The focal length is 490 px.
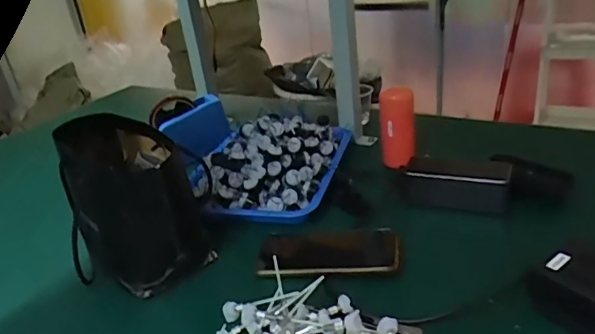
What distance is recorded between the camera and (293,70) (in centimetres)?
221.5

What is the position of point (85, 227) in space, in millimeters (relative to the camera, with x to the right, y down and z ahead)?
(-254, 72, 589)

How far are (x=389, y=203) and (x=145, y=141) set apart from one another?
0.335 meters

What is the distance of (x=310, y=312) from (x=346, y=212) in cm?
20.1

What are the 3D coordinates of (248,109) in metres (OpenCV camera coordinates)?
(-0.110, -0.131, 1.118)

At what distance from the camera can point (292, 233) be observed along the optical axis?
2.072 ft

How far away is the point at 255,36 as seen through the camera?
90.58 inches

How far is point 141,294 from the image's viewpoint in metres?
0.557

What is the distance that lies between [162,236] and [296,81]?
1607 millimetres

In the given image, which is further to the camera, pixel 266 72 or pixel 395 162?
pixel 266 72

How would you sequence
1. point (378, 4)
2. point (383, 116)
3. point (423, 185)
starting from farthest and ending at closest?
point (378, 4)
point (383, 116)
point (423, 185)

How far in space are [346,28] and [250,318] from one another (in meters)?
0.469

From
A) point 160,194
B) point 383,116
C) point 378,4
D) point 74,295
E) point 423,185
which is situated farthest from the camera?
point 378,4

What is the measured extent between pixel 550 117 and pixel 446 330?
85.35 inches

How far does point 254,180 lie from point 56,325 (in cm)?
29.2

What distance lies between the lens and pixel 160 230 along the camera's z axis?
528mm

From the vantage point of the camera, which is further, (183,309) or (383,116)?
(383,116)

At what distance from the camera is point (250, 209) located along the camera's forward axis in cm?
65.8

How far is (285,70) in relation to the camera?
2208mm

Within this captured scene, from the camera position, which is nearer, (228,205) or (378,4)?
(228,205)

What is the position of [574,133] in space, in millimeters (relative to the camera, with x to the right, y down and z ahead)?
(458, -55, 814)

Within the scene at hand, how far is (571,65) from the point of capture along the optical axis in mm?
1870

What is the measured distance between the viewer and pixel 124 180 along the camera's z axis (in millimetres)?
495
